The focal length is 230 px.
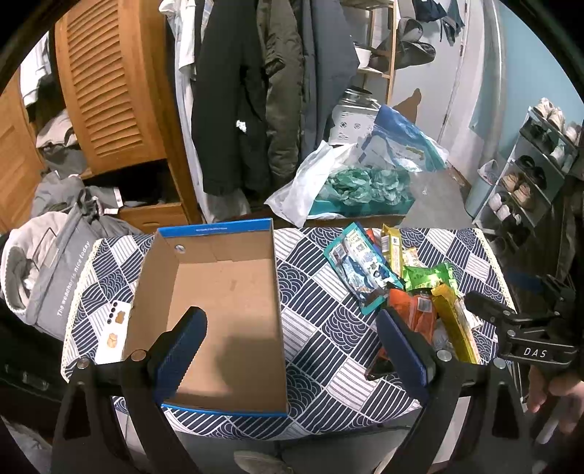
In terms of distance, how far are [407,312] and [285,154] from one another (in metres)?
0.464

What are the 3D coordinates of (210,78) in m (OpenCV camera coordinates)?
(-0.200, -0.414, 0.415)

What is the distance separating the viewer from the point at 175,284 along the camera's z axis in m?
0.414

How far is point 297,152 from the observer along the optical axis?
569 mm

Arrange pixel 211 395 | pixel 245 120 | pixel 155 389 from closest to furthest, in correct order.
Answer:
pixel 155 389 < pixel 211 395 < pixel 245 120

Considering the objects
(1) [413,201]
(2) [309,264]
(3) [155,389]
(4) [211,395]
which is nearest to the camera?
(3) [155,389]

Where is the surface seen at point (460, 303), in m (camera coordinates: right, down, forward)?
(0.287, 0.098, 0.288)

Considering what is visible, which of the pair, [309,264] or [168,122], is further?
[168,122]

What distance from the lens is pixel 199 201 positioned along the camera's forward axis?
733mm

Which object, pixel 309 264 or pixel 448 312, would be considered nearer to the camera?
pixel 448 312

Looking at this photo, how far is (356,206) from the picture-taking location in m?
0.590

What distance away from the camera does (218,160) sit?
0.559 metres

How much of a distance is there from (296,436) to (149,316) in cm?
29.8

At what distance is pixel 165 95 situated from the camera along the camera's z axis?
50.1 cm

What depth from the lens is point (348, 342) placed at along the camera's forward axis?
0.349m

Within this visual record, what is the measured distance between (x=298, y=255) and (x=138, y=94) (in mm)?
646

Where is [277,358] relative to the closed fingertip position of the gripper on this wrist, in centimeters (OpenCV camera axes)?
(-2.1, 14.9, 20.0)

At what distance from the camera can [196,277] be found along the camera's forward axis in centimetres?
42.7

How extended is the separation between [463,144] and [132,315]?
6.811ft

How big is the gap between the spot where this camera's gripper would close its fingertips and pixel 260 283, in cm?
29.7

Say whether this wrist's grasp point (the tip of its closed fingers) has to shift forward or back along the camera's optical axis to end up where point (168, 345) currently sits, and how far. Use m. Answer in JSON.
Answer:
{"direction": "back", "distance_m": 0.058}

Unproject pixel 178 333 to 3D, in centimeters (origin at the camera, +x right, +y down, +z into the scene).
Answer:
(-4.8, 3.7, 8.1)

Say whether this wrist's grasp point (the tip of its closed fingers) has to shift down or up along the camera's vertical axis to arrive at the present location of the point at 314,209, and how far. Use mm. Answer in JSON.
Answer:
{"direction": "up", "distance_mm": 130}

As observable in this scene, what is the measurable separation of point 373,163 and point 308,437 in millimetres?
692

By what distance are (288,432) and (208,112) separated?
2.267ft

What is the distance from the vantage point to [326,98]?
0.467 metres
